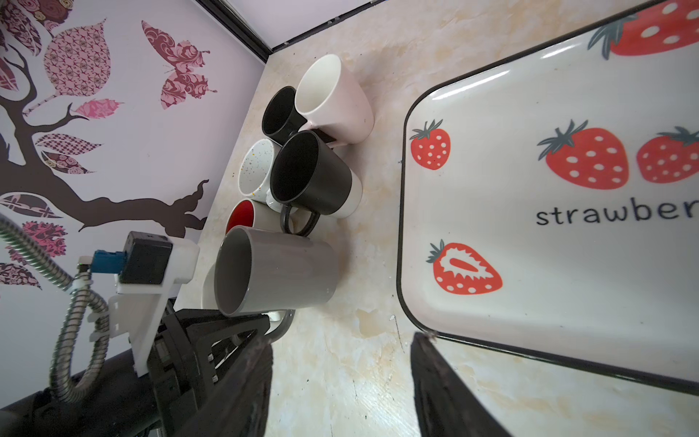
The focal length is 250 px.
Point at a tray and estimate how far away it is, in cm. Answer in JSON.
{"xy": [492, 113], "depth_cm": 26.4}
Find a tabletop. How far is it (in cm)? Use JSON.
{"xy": [340, 378], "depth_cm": 28.9}
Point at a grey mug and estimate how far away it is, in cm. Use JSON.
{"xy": [276, 272], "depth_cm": 23.2}
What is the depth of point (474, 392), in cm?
20.9
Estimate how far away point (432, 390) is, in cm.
7.4
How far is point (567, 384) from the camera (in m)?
0.178
